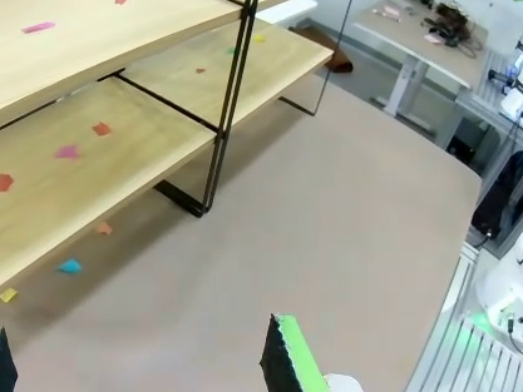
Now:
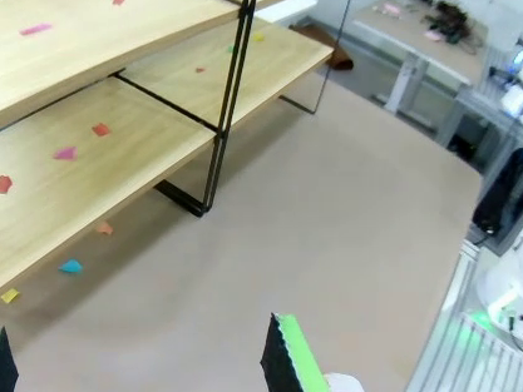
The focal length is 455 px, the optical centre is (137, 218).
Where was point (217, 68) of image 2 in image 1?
[218, 69]
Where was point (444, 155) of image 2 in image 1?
[443, 158]
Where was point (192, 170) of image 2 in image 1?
[192, 171]
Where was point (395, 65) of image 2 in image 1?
[395, 68]
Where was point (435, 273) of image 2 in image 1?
[435, 275]
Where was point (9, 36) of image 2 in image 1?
[11, 34]
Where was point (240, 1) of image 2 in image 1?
[242, 2]
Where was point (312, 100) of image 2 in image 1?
[312, 102]
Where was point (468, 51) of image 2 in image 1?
[467, 54]
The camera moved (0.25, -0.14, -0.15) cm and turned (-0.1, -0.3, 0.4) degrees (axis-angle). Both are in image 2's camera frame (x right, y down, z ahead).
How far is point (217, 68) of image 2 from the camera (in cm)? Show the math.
Same point in image 1: (218, 69)
Lens distortion: too large to triangulate
Estimated depth ≈ 70.8 cm
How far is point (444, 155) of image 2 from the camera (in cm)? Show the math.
Same point in image 1: (443, 158)
Lens distortion: too large to triangulate
Estimated depth ≈ 86.4 cm
